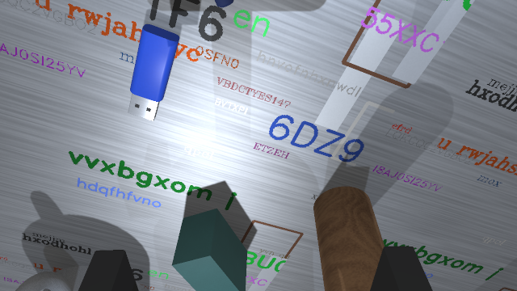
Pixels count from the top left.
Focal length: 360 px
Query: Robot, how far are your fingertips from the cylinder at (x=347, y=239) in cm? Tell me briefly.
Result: approx 7.1 cm
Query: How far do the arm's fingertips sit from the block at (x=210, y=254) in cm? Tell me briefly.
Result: roughly 7.6 cm
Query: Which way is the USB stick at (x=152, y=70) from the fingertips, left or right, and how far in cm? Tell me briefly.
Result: About 4.2 cm to the left.
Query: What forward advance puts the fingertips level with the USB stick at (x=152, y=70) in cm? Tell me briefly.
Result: 7.0 cm more.
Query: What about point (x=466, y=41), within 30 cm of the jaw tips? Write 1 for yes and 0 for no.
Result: 1
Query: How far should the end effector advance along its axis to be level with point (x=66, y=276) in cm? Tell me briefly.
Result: Roughly 7.7 cm.
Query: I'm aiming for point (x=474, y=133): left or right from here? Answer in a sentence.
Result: I'd say right.
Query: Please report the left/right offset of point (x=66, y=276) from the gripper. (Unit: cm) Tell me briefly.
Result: 12.8 cm to the left, more or less.
